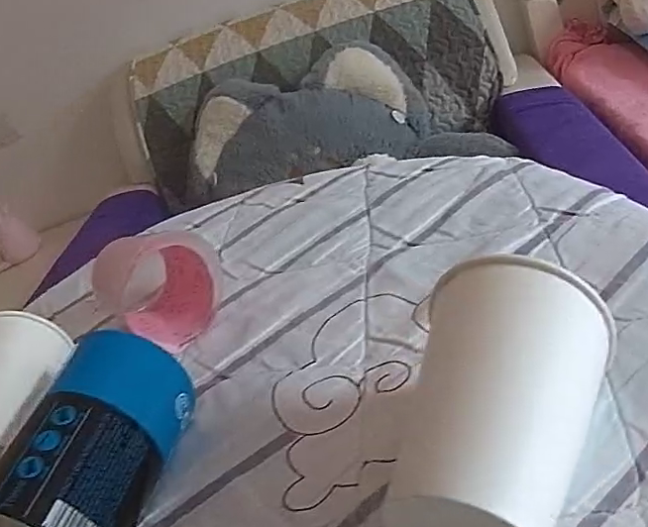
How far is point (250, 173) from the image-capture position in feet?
3.201

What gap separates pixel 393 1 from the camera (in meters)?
1.031

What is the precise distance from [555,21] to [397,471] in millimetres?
1166

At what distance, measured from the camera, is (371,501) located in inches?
8.56

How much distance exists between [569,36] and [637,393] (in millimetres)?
1078

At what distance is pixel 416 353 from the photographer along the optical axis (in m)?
0.285

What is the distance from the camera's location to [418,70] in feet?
3.316

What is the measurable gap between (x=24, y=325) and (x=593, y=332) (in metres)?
0.275

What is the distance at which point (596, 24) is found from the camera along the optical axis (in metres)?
1.094

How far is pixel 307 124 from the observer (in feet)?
3.109

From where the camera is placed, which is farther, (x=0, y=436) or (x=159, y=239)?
(x=159, y=239)

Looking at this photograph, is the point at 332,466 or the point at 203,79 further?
the point at 203,79

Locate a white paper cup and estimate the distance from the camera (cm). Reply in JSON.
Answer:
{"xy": [503, 418], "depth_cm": 16.6}

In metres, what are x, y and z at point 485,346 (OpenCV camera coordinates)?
(0.050, 0.023, 0.182)

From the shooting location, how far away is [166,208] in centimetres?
113.1

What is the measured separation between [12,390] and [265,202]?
0.875ft

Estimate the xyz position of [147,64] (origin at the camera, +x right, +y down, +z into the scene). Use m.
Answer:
(-0.330, -0.408, 1.150)

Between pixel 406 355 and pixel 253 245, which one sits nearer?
pixel 406 355
